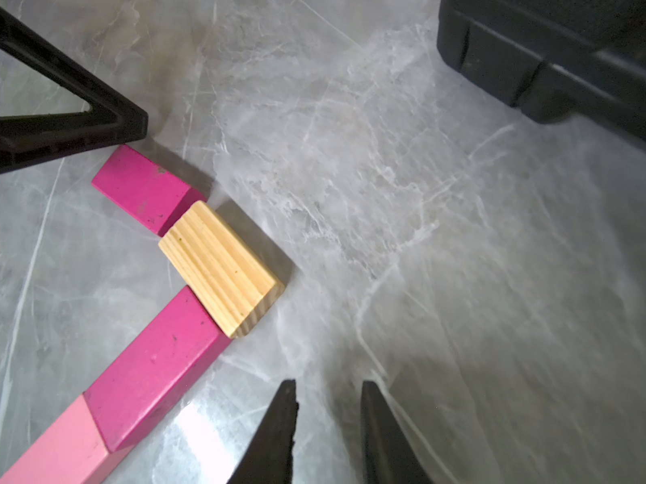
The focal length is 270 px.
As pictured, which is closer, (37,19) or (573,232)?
(573,232)

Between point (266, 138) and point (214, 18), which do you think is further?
point (214, 18)

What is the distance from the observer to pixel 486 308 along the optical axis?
11.0 cm

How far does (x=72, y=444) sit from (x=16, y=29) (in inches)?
6.13

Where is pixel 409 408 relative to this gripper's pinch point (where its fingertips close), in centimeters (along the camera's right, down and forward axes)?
(3.1, 1.0, 1.0)

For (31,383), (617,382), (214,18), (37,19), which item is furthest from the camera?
(37,19)

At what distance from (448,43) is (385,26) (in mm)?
50

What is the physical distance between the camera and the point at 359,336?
11.7cm

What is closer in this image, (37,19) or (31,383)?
(31,383)

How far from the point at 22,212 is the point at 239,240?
165 mm

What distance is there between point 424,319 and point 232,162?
0.13m

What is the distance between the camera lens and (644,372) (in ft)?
0.31

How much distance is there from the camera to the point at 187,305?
0.398 feet

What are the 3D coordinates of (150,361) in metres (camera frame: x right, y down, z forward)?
(-0.074, 0.047, 0.118)

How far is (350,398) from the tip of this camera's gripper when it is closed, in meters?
0.02

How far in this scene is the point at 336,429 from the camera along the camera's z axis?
0.356 ft

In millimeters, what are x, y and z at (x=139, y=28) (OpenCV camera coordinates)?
(-142, -155, 213)

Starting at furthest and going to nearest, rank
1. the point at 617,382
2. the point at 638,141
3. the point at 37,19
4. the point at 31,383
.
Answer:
the point at 37,19
the point at 31,383
the point at 638,141
the point at 617,382

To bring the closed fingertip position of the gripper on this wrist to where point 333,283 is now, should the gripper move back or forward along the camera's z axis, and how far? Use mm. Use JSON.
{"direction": "forward", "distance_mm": 30}

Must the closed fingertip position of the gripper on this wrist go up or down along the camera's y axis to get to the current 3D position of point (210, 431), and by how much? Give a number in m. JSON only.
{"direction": "down", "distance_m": 0.026}

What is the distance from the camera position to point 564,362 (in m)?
0.10

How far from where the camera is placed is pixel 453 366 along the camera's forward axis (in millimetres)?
107

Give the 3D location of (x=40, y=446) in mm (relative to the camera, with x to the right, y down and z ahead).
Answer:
(-119, 81, 117)

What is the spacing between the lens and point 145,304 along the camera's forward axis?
143mm

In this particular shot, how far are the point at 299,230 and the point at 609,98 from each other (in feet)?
0.41

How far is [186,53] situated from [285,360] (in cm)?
20.3

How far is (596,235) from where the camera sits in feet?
0.36
